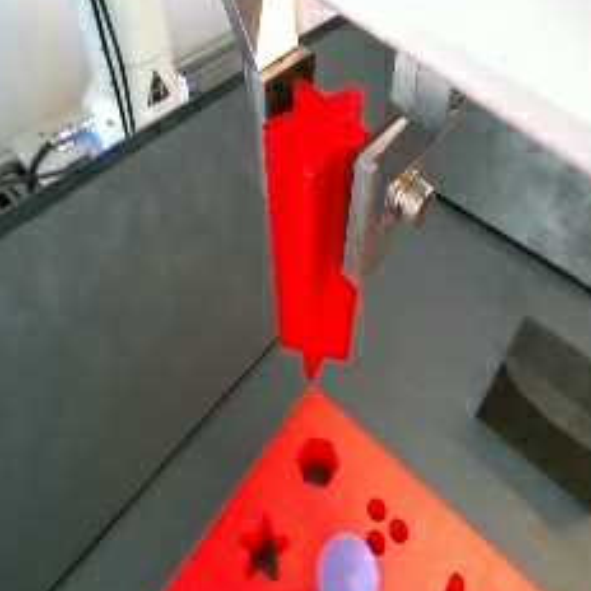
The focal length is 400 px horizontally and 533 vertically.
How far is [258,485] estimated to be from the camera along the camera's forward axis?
0.34 m

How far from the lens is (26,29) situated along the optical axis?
65.6cm

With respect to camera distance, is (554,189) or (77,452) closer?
(77,452)

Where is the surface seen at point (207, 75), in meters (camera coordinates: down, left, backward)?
(-0.351, 0.187, -0.845)

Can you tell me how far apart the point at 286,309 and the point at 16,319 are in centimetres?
28.3

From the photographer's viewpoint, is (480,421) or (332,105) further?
(480,421)

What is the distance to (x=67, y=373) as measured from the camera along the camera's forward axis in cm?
34.9

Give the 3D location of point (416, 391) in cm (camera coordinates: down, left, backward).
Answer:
(8.0, -13.4, -44.2)

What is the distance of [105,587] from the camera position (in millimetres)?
341

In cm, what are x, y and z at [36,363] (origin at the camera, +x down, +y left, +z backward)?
(4.3, 22.1, -33.7)

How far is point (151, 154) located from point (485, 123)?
0.47m

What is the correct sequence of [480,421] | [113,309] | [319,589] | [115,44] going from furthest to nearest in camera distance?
[115,44] > [480,421] > [113,309] > [319,589]

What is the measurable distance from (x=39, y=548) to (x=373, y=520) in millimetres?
282

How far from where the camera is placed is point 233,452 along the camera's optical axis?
0.41m

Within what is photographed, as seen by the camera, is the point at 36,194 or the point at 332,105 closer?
the point at 332,105

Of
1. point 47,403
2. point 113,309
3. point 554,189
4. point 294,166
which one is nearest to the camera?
point 294,166

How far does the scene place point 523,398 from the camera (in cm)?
37.3

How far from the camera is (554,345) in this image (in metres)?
0.44

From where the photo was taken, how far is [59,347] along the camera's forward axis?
1.137ft

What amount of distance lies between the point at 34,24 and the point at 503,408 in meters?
0.82

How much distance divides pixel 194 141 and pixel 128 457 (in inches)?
9.79

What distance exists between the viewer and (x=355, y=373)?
0.45 m

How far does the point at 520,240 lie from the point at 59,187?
1.835ft
